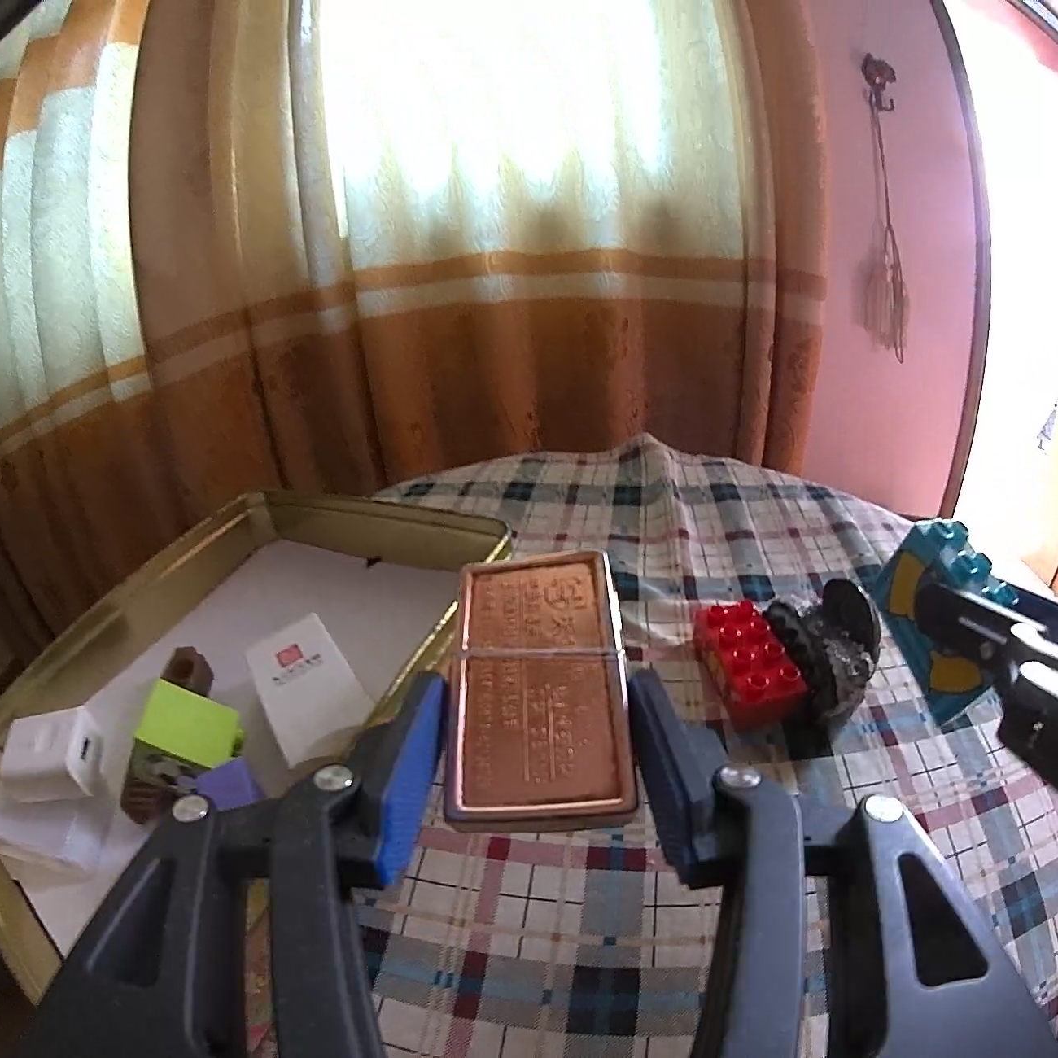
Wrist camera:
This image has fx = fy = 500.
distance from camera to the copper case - 11 cm
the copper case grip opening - 4 cm
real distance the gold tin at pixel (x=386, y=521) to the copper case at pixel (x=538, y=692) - 19 cm
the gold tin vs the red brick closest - the red brick
